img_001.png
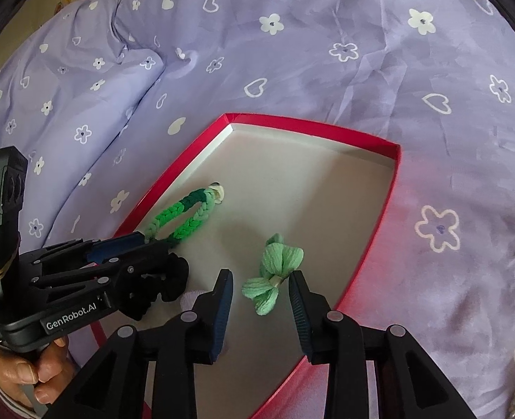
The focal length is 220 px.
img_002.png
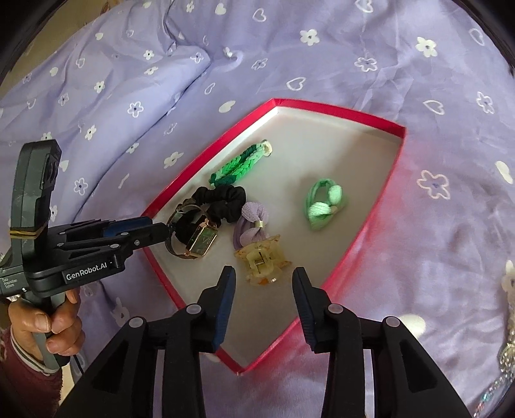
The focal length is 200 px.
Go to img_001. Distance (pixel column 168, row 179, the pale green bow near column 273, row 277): 16.7 cm
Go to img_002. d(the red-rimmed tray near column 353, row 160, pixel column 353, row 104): 12.1 cm
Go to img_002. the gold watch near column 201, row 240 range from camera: 17.8 cm
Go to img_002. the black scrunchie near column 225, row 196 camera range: 20.0 cm
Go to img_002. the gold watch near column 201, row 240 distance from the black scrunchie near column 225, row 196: 5.1 cm
